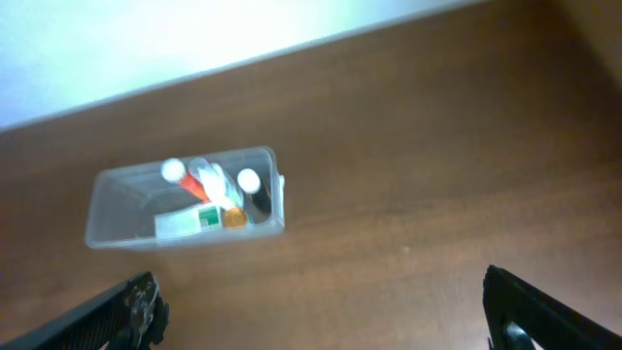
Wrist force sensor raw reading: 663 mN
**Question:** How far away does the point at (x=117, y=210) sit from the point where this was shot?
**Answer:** ~56.8 centimetres

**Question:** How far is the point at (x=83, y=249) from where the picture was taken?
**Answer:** ~60.8 centimetres

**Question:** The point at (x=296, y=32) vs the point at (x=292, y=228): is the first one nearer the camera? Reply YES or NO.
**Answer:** NO

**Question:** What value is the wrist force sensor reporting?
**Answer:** The wrist force sensor is reporting 663 mN.

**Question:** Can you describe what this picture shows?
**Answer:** A grey bin holding several small containers sits on a brown wooden surface, with dark gripper fingers visible at the bottom corners.

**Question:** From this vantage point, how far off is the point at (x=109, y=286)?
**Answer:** ~57.0 centimetres

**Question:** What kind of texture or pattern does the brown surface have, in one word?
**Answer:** Woodgrain

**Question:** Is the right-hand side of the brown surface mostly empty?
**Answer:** Yes, the right-hand side of the surface is mostly clear.

